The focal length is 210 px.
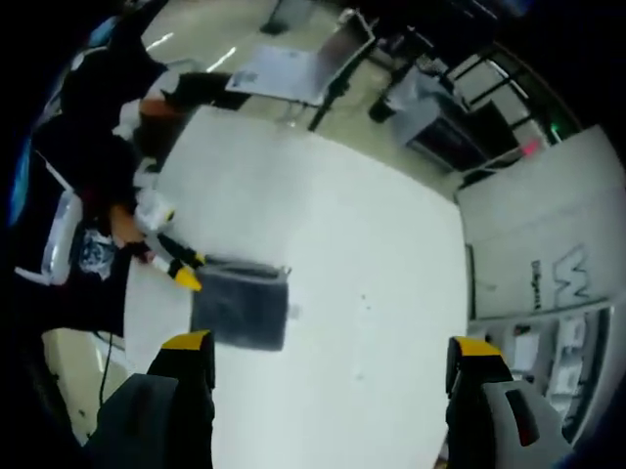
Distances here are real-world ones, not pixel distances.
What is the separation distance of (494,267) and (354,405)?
8.528ft

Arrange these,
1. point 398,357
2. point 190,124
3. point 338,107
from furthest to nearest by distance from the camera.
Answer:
1. point 338,107
2. point 398,357
3. point 190,124

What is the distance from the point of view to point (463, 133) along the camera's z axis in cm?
168.8

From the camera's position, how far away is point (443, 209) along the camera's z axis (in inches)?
32.70

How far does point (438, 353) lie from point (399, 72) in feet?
10.348

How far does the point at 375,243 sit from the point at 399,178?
12.40 inches

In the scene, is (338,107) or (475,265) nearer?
(338,107)

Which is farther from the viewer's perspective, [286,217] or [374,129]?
[374,129]

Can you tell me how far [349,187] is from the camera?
60.9 centimetres

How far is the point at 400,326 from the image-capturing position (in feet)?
1.858

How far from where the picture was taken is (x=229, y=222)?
1.424 feet

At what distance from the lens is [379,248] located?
599 mm

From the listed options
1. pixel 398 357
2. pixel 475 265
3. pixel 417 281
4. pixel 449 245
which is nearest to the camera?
pixel 398 357

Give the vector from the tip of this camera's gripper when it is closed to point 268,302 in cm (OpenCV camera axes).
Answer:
(-12.0, 6.2, 25.2)

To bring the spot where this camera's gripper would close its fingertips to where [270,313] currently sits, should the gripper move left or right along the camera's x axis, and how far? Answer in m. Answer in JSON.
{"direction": "left", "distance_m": 0.117}

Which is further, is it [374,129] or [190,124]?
[374,129]

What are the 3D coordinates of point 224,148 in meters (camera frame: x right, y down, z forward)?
(-0.268, -0.250, 0.466)

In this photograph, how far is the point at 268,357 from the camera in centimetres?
39.6

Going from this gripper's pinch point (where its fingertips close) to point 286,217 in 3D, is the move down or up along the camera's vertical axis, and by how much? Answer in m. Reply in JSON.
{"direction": "up", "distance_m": 0.115}

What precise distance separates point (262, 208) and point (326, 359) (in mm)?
396

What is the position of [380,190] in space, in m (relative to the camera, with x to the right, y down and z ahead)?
(0.184, -0.174, 0.666)

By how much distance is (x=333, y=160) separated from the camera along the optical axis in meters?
0.609

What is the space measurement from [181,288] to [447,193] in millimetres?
2979

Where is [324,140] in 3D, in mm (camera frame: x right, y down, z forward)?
(-3, -329, 615)

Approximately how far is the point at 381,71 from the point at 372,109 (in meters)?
1.565

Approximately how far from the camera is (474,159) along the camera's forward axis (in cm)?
203.0

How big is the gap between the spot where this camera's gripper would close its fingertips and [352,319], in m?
0.408
